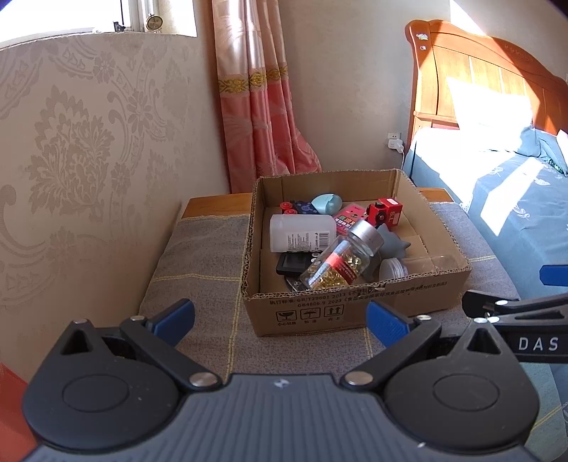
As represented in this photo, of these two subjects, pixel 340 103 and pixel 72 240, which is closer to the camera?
pixel 72 240

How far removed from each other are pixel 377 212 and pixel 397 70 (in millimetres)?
1292

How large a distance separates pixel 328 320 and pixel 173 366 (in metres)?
0.225

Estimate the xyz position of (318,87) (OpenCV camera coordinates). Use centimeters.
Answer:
(20.5, -79.7, 123.4)

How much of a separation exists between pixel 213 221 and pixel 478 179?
91.1 centimetres

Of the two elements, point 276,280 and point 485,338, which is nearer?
point 485,338

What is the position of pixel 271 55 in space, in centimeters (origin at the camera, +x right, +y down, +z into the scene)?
(-3.1, -66.2, 79.9)

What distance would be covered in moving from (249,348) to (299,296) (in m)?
0.095

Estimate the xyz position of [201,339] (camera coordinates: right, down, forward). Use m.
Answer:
(-0.091, 0.117, 0.283)

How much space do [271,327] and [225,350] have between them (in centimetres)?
6.1

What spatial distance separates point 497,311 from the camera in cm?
10.1

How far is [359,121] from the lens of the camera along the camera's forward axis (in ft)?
4.440

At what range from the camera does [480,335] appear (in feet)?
0.232

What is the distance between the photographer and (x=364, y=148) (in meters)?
1.457

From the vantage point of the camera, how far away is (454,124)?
3.600 ft

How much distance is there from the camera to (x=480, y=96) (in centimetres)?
97.6

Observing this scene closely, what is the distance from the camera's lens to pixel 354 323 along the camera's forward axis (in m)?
0.277

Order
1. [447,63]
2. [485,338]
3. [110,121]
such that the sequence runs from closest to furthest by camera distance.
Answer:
[485,338], [110,121], [447,63]

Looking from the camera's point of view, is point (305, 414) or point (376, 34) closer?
point (305, 414)

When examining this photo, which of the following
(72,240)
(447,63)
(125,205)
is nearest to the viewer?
(72,240)

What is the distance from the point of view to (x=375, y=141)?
1.426m

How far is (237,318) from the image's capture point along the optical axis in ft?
1.018

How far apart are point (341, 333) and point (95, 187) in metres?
0.337
